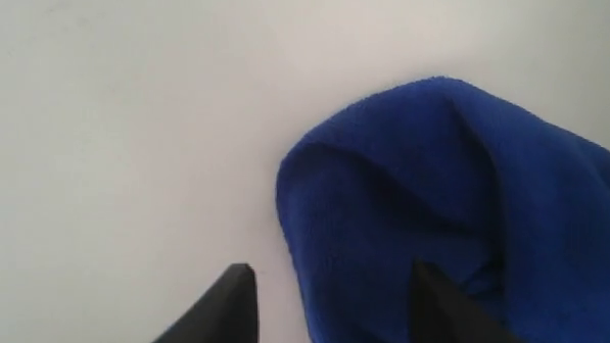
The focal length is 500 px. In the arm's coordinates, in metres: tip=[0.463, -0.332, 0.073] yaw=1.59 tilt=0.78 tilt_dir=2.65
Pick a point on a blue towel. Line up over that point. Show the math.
Blue towel: at (436, 172)
Where the gripper would land: (269, 304)
Gap right in the picture ≈ 0.055 m
Gap up in the picture ≈ 0.046 m
Picture right, in the arm's axes = (cos(yaw), sin(yaw)) = (cos(1.59), sin(1.59)) = (-0.019, 1.000)
Picture up, in the arm's axes = (-sin(yaw), cos(yaw)) = (-1.000, -0.019)
Move = gap right × picture right + gap up × picture up = 0.055 × (-0.019, 1.000) + 0.046 × (-1.000, -0.019) = (-0.047, 0.054) m
Target = tip + move = (0.463, -0.332) + (-0.047, 0.054) = (0.416, -0.278) m
Length of the move = √((-0.047)² + 0.054²) = 0.072 m
Lined up before moving (within 0.02 m)? 0.072 ≥ 0.02, so no
